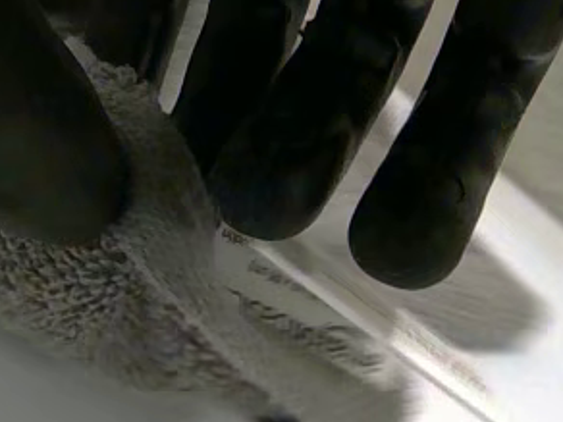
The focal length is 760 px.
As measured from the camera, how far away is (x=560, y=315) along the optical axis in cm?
42.8

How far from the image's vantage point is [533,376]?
33.3cm

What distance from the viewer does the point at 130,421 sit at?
0.539 feet

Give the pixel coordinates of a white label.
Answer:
(322, 320)

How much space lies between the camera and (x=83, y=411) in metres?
0.158

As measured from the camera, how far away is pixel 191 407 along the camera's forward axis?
179 millimetres

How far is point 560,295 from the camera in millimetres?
469
